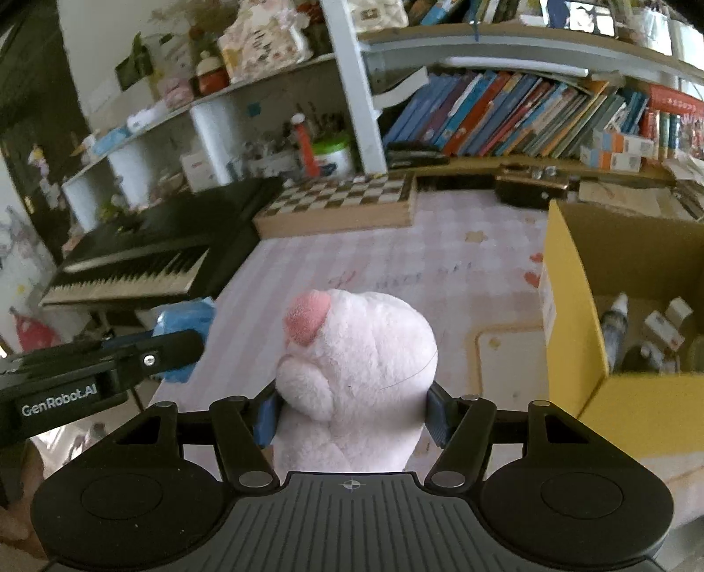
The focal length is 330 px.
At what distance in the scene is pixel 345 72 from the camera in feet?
1.584

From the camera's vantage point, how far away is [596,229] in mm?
266

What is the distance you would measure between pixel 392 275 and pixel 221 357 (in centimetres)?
24.1

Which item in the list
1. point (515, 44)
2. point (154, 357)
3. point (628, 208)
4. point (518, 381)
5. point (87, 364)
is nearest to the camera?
point (87, 364)

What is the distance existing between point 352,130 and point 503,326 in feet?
2.226

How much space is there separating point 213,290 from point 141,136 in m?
0.823

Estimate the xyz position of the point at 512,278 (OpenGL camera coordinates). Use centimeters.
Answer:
(19.6, 3.2, -37.3)

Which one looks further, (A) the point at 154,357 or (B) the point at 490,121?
(B) the point at 490,121

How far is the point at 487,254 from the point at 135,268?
0.715m

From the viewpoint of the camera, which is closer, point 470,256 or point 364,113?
point 470,256

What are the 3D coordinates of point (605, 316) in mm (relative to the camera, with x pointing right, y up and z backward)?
(251, -12, -257)

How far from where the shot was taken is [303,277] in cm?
47.0

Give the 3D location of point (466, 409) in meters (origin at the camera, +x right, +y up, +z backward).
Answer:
(0.034, -0.032, -0.092)

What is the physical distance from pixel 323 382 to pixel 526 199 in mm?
524

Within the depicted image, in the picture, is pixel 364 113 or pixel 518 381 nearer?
pixel 518 381

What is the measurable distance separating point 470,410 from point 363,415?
3.6 centimetres

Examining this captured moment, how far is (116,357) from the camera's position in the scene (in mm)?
112

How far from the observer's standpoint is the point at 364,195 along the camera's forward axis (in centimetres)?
53.4

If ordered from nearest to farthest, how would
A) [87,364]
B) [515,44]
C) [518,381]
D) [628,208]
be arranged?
[87,364]
[518,381]
[628,208]
[515,44]

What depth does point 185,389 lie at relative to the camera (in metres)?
0.349

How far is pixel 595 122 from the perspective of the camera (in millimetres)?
479

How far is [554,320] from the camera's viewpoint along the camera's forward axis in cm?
25.9

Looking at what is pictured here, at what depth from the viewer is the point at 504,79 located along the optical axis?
49.2cm
